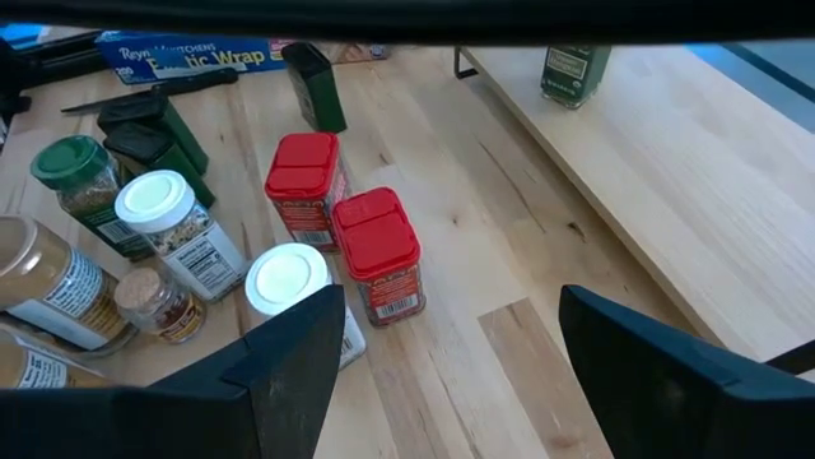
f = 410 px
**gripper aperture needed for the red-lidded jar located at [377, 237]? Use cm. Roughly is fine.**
My estimate is 5 centimeters.

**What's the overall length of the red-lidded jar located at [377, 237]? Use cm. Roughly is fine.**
I'd put the red-lidded jar located at [377, 237] at 9 centimeters.

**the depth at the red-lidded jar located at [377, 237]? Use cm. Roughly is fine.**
The red-lidded jar located at [377, 237] sits about 26 centimeters away.

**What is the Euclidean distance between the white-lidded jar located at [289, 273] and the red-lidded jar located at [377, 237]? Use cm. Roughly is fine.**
About 6 centimeters apart.

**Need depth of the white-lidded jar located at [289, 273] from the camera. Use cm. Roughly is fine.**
Close to 22 centimeters.

